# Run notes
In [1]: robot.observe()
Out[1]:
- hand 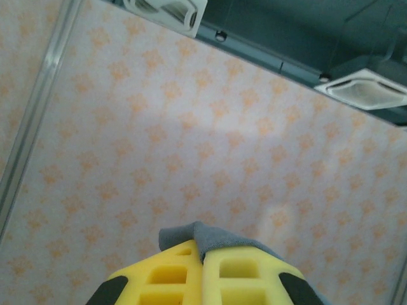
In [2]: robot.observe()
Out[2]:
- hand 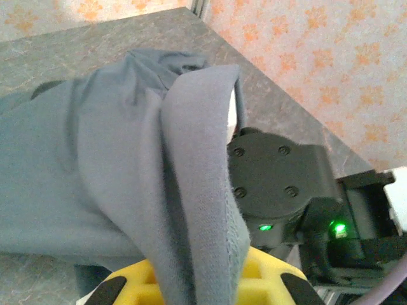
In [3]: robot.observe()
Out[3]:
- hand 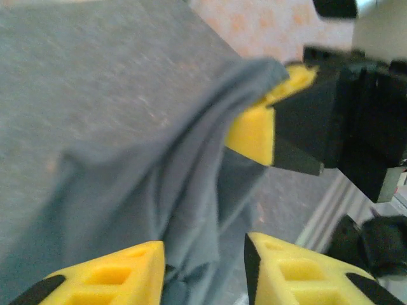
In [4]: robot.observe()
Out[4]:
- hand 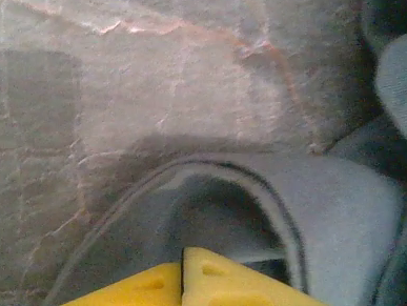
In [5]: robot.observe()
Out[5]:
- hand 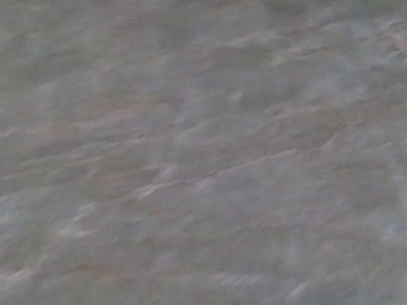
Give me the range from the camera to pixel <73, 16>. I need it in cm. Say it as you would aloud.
twenty-eight centimetres
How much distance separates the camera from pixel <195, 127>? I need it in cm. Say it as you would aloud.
twenty-two centimetres
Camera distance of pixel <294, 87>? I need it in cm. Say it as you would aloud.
twenty-two centimetres
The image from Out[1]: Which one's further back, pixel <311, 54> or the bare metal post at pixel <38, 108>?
pixel <311, 54>
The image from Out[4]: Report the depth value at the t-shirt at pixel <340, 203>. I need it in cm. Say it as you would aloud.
ten centimetres
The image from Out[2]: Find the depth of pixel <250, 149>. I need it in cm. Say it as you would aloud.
fifteen centimetres
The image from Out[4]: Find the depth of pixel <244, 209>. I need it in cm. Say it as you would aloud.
ten centimetres
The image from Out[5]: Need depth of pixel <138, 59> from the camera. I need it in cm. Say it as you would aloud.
twenty-five centimetres
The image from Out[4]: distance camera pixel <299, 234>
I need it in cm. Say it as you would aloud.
nine centimetres
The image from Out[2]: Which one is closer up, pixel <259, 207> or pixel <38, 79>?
pixel <259, 207>
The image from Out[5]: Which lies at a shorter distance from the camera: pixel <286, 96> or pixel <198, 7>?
pixel <286, 96>
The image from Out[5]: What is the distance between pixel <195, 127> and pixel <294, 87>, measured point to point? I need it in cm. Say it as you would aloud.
four centimetres
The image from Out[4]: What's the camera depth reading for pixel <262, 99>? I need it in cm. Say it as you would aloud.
twelve centimetres
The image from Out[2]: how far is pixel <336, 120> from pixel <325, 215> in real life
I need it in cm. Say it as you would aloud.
fifty-nine centimetres
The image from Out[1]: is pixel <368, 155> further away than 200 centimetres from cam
no
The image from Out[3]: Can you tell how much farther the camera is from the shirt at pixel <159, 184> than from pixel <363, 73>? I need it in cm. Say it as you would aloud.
four centimetres
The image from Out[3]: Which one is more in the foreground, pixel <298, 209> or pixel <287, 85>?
pixel <287, 85>
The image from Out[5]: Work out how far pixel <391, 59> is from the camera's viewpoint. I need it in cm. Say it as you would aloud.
twenty-two centimetres
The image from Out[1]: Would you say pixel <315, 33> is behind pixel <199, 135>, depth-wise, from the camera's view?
yes
